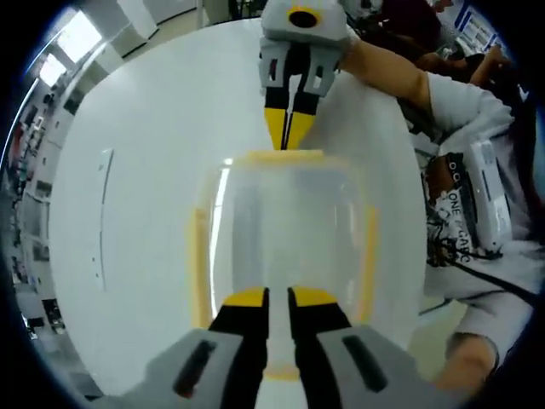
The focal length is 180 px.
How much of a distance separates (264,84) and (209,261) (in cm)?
20.5

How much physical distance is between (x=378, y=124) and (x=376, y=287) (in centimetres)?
23.2

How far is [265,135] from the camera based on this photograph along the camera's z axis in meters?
0.226

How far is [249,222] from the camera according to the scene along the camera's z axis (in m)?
0.208

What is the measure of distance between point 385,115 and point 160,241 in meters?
0.391

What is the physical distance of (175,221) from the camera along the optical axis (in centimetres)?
21.3

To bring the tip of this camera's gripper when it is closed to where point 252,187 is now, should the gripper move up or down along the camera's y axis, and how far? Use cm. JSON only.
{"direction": "up", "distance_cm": 7.0}

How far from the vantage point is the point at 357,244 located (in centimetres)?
19.7

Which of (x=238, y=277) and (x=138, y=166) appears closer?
(x=238, y=277)

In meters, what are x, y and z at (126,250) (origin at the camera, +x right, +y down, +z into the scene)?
(-0.245, 0.075, 0.210)

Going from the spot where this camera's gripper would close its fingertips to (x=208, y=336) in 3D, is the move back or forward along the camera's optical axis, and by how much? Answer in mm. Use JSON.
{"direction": "back", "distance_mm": 69}

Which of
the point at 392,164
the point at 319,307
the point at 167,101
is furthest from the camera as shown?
the point at 167,101

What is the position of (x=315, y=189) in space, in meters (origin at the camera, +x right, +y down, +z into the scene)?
(0.047, -0.017, 0.211)

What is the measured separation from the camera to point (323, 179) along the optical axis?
0.696 ft

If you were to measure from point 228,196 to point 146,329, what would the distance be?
0.274m

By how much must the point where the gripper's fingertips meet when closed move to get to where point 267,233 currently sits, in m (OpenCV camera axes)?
(-0.007, -0.017, 0.080)

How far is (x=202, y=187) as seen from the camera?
21.9cm

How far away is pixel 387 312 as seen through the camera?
0.178 metres

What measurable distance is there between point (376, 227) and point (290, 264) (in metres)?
0.116

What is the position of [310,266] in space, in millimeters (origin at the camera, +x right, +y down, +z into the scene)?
(39, 71, 196)

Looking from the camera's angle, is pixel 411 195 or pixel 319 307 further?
pixel 411 195

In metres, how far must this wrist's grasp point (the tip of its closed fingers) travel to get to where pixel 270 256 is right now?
0.076

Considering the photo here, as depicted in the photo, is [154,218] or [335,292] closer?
[335,292]

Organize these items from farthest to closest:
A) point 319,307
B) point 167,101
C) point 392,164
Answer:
1. point 167,101
2. point 392,164
3. point 319,307

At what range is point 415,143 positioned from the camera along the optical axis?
38.7 centimetres

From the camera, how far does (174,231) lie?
0.211m

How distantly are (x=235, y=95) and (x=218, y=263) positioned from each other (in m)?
0.249
